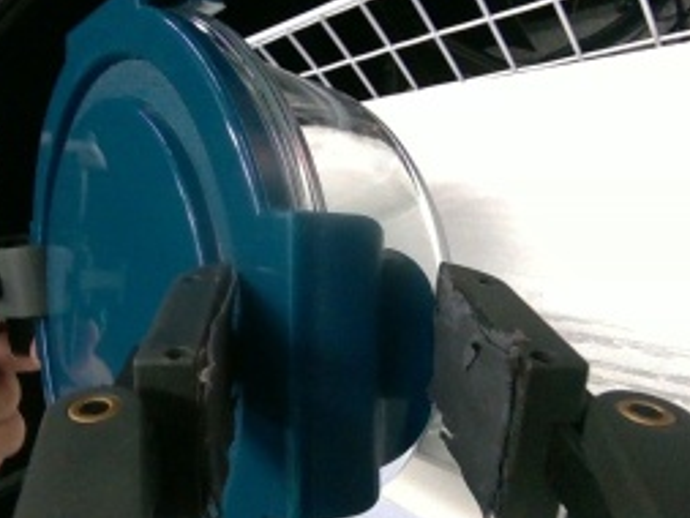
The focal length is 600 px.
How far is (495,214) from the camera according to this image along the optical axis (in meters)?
0.208

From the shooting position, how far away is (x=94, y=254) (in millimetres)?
173

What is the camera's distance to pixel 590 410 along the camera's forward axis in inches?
2.80

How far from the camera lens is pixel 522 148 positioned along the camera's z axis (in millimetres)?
218

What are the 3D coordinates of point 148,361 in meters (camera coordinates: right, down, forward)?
(-0.022, 0.012, 0.065)

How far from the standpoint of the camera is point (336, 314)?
0.090 m

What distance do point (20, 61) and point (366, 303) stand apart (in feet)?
3.842

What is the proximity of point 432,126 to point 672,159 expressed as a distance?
103 millimetres

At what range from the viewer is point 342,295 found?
91 millimetres

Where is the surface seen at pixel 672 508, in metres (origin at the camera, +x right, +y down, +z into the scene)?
(0.029, 0.023, 0.056)

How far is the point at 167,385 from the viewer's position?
0.065 meters

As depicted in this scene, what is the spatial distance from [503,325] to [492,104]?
7.17 inches

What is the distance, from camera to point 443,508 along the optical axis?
34.8 cm

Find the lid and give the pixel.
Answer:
[118, 192]

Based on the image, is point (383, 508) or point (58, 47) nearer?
point (383, 508)

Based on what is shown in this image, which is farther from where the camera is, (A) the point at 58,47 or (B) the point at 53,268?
(A) the point at 58,47

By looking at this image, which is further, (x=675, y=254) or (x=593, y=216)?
(x=593, y=216)

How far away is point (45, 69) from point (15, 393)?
3.252 feet
